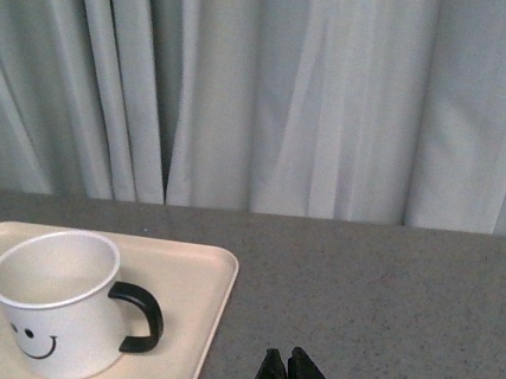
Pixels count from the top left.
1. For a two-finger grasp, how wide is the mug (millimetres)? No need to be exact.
83mm.
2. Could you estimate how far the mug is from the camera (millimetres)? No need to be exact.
391mm.
